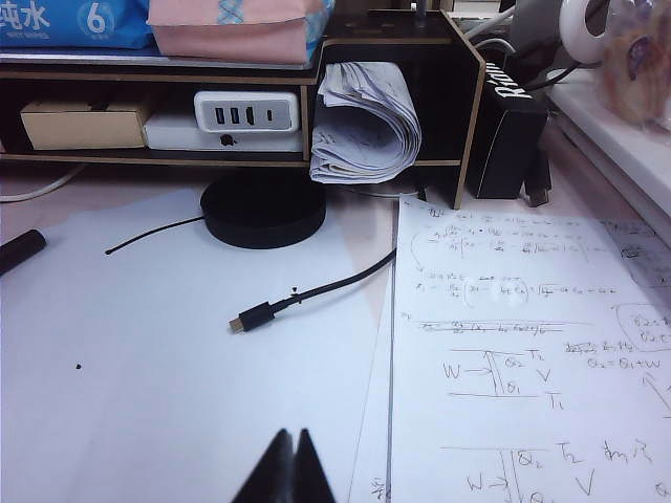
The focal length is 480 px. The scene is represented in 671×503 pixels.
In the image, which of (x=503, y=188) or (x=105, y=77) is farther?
(x=503, y=188)

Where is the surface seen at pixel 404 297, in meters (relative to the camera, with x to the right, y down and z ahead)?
(0.042, 0.031, 0.316)

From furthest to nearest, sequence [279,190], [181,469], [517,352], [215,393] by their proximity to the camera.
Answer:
[279,190]
[517,352]
[215,393]
[181,469]

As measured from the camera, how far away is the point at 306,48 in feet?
1.08

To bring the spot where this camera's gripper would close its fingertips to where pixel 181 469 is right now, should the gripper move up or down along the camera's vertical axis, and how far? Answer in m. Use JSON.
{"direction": "down", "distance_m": 0.063}

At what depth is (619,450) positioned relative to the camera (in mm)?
230

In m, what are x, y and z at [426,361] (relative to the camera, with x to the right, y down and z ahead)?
(0.048, 0.063, 0.271)

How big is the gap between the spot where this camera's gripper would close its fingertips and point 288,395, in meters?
0.16

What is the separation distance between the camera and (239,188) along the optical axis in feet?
1.30

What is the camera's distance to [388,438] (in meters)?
0.23

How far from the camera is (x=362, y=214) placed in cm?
40.0

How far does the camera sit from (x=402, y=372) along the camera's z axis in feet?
0.87

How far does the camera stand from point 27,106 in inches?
14.77

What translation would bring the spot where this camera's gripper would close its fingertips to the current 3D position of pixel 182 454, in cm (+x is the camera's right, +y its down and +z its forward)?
(-6.5, 5.8, 12.8)

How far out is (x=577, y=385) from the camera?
261 mm

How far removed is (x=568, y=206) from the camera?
1.372 ft

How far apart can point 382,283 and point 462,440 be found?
12.2 centimetres

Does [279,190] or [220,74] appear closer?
[220,74]

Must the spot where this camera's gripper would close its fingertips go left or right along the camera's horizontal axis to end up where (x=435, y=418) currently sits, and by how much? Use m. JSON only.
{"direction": "right", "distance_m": 0.056}

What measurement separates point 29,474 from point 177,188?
26.6 cm

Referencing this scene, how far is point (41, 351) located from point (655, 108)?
1.552ft

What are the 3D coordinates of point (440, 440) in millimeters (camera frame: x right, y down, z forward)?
(48, 92, 231)

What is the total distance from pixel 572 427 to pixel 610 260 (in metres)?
0.16

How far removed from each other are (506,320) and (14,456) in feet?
0.90

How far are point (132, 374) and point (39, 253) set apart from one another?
0.15 metres

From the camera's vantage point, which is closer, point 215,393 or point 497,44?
point 215,393

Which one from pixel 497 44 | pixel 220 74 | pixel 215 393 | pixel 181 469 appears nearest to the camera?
pixel 181 469
